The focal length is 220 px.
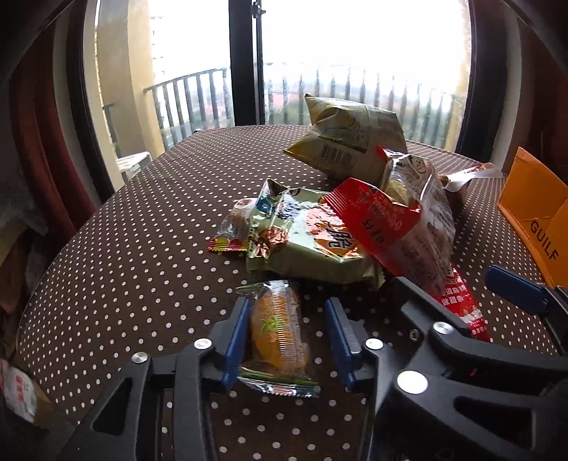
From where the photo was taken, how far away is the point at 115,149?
1.739 metres

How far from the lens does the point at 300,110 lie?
1646mm

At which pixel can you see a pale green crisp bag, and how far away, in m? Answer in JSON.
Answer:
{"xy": [305, 241], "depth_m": 0.134}

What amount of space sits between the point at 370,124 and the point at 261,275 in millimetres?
189

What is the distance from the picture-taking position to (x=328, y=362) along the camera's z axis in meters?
0.105

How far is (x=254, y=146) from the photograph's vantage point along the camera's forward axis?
1.099 ft

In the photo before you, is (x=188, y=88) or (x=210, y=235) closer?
(x=210, y=235)

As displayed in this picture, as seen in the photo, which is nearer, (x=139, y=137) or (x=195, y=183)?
(x=195, y=183)

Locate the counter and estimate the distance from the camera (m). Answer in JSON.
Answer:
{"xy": [141, 255], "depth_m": 0.162}

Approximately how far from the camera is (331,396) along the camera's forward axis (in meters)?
0.091

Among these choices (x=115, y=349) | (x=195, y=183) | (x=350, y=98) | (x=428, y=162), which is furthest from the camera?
(x=350, y=98)

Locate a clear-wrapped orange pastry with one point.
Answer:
[277,333]

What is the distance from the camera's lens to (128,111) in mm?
1465

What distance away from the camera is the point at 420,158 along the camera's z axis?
153mm

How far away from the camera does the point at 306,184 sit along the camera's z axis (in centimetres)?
23.8

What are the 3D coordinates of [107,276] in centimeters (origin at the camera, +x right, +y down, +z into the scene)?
(-15.7, 2.7, 14.4)

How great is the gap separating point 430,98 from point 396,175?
2084mm

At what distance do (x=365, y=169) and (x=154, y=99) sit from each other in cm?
244.8

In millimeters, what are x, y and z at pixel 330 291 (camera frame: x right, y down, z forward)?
(28, 29, 139)

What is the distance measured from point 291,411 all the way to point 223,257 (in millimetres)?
115
